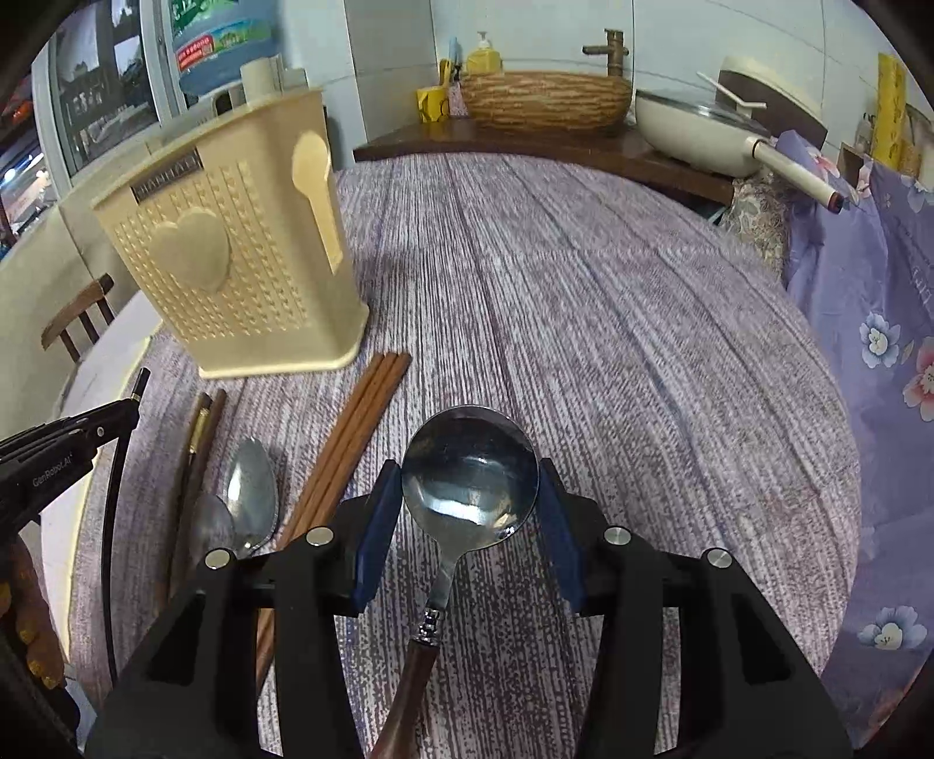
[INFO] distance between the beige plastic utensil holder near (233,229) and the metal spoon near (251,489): 12.1 cm
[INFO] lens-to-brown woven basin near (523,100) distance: 50.8 cm
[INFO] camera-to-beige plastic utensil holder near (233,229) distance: 13.1 cm
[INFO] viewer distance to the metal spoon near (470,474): 11.0 cm
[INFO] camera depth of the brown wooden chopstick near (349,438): 16.8 cm
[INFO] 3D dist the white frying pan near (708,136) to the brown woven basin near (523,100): 33.5 cm
